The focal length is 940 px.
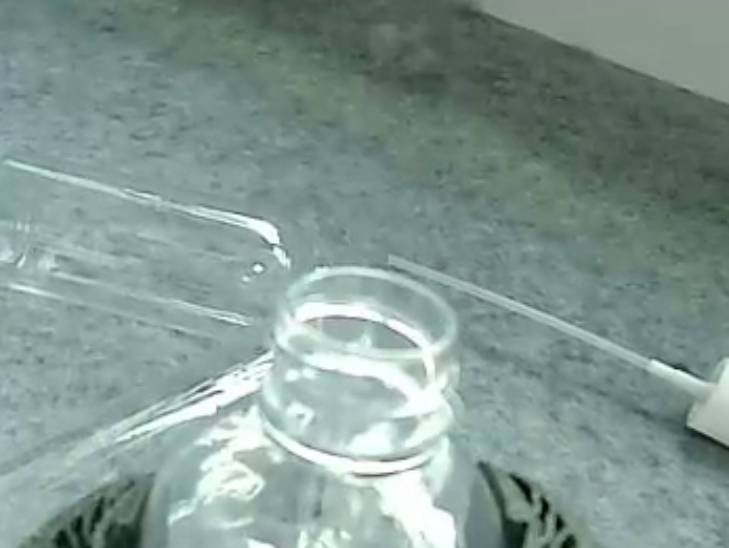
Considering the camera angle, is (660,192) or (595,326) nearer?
(595,326)

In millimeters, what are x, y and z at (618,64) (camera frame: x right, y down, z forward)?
(123, -102, 475)

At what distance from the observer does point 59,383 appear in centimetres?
26.7

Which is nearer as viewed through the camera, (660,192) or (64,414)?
(64,414)

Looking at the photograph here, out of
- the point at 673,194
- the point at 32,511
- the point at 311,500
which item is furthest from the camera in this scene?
the point at 673,194

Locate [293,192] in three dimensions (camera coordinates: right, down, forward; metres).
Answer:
(-0.027, -0.031, 0.357)

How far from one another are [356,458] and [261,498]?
0.012 metres

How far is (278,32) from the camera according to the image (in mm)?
456

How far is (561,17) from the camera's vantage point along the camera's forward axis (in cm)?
48.4

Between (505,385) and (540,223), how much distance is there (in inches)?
3.58

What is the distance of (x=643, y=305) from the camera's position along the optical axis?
333 millimetres

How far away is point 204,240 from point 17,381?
8.6cm

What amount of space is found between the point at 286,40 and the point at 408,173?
0.115 meters

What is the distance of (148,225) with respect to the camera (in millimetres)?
328

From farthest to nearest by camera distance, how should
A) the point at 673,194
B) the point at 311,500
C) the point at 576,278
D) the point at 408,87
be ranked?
the point at 408,87
the point at 673,194
the point at 576,278
the point at 311,500

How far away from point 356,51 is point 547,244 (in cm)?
15.4

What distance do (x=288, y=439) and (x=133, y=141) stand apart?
28.9 cm

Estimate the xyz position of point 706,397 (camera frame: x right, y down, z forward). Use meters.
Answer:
(0.098, 0.036, 0.276)

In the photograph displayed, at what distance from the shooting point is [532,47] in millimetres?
479

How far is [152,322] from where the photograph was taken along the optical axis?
291 millimetres

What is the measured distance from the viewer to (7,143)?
0.355 metres

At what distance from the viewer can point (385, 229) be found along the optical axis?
0.347 meters

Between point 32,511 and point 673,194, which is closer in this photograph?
point 32,511
